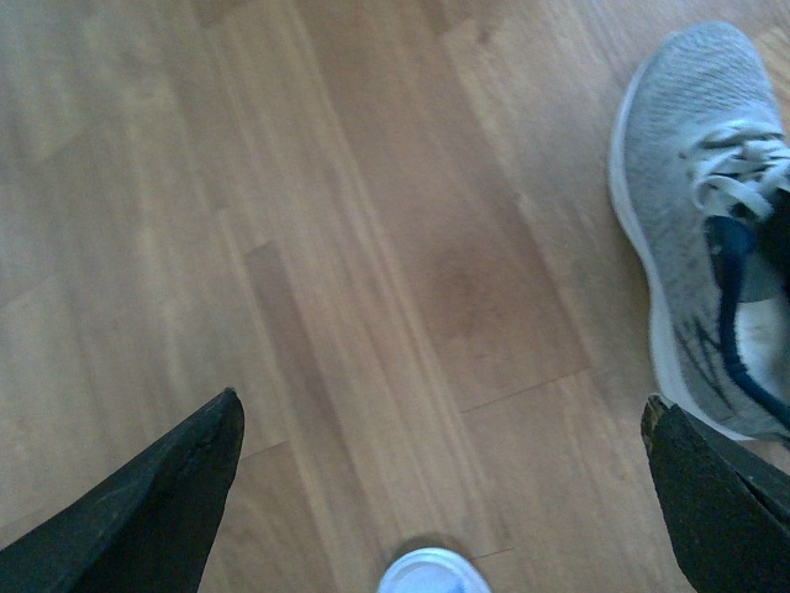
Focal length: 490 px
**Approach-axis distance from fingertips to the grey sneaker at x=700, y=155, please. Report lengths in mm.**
194 millimeters

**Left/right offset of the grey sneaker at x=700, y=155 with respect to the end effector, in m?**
right: 0.159 meters

